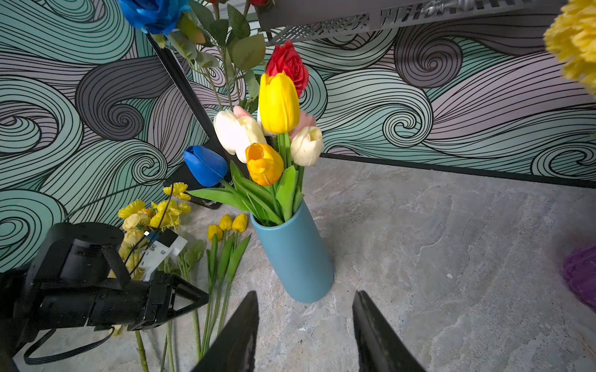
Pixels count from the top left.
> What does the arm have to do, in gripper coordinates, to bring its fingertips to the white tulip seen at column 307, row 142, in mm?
right by 2 millimeters, up by 33 millimeters, forward by 128 millimeters
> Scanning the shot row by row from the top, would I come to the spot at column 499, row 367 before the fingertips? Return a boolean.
false
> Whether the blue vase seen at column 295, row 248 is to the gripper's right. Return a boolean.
false
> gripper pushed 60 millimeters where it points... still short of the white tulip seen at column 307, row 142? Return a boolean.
true
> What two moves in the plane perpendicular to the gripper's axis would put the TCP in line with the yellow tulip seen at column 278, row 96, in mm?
left by 21 millimeters, up by 73 millimeters
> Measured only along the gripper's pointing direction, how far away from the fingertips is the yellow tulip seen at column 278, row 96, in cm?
10.9 centimeters
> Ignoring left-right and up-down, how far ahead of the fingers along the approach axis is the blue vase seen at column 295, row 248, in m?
0.156 meters
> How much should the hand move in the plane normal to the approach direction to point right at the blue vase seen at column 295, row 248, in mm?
left by 13 millimeters, down by 113 millimeters
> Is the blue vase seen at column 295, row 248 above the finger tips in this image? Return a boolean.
true
